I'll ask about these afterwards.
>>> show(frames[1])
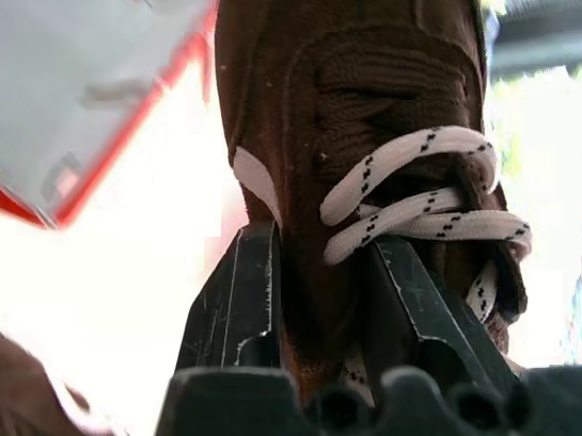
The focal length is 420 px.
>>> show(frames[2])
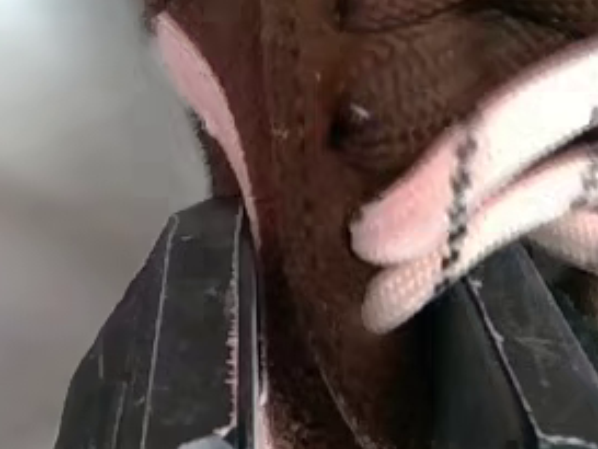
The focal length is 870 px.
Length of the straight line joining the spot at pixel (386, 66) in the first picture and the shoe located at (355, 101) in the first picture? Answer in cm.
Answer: 1.1 centimeters
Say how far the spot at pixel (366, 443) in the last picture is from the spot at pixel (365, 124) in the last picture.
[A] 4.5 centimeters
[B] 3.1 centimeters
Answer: [B]
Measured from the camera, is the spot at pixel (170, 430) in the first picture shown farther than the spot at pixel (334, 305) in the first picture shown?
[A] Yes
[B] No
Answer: [B]
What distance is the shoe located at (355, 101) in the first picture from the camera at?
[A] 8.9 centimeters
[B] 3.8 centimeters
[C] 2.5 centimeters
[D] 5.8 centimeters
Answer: [A]
